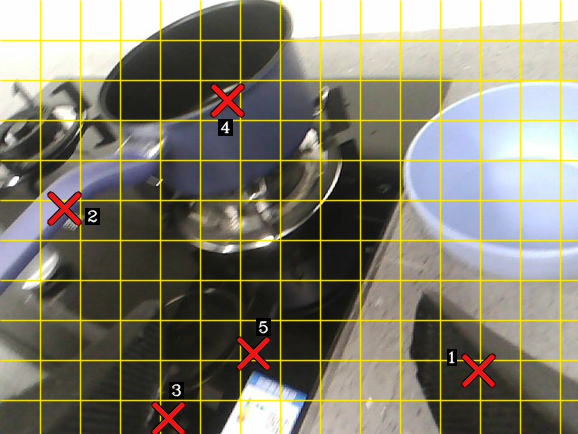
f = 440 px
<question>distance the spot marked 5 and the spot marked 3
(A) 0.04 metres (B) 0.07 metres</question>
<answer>(B)</answer>
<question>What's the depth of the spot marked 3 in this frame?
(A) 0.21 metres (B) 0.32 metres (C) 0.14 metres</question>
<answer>(B)</answer>
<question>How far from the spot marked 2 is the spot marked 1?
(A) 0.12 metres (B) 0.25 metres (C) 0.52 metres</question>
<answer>(B)</answer>
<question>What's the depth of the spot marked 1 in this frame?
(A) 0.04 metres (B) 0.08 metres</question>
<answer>(B)</answer>
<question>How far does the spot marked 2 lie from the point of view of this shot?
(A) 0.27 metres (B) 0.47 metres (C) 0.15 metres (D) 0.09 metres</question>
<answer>(A)</answer>
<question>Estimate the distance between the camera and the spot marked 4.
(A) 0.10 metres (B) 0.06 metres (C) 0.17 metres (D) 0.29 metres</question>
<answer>(D)</answer>
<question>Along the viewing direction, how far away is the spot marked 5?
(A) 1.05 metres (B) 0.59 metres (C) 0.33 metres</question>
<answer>(C)</answer>
